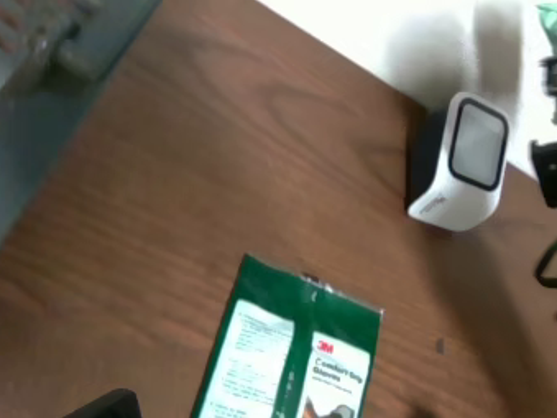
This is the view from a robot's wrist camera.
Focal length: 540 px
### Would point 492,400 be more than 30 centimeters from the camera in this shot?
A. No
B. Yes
B

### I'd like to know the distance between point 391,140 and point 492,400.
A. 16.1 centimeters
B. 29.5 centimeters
B

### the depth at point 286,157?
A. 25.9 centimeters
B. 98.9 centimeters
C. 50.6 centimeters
C

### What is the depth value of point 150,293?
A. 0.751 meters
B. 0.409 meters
B

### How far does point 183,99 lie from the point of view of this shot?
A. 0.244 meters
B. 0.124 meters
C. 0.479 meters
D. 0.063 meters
C

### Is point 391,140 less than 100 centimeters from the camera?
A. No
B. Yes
B

